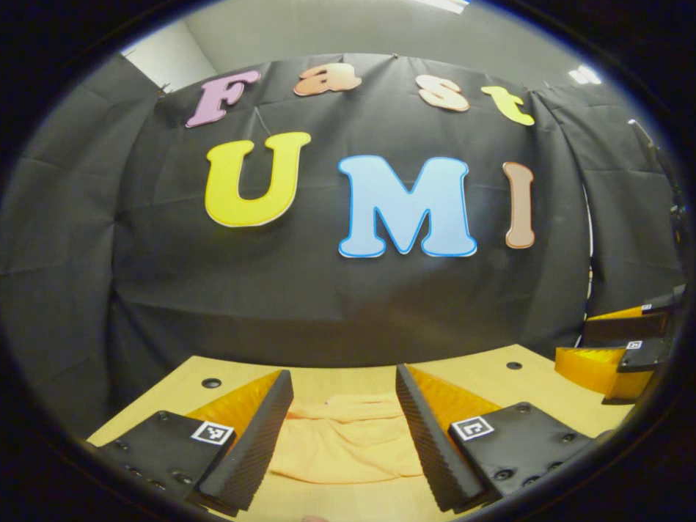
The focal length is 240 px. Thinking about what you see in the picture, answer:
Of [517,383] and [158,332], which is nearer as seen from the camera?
[517,383]

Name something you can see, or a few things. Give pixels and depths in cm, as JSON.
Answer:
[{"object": "wooden table", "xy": [518, 383], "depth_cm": 43.0}, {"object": "pale orange shirt", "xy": [345, 441], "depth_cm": 31.8}]

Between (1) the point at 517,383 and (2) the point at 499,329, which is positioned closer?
(1) the point at 517,383

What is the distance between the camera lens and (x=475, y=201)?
25.56 inches

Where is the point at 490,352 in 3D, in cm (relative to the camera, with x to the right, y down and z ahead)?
(50.1, 35.7, 65.3)

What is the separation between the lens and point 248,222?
2.144 feet

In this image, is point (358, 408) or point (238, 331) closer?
point (358, 408)

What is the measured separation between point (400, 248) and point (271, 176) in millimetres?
463

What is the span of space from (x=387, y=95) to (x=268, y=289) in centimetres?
83.8

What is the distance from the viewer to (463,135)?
64.9 cm

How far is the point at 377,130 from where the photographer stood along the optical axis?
62.5 centimetres

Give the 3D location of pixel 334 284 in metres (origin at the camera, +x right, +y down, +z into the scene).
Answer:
(-0.038, 0.074, 0.633)

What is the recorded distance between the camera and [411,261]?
64.2 centimetres

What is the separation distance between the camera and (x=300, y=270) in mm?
634

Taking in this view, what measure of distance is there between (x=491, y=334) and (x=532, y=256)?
35.7 cm

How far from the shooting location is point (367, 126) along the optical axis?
2.045 feet

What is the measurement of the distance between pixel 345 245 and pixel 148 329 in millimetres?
824

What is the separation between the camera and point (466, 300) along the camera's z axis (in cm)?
66.0
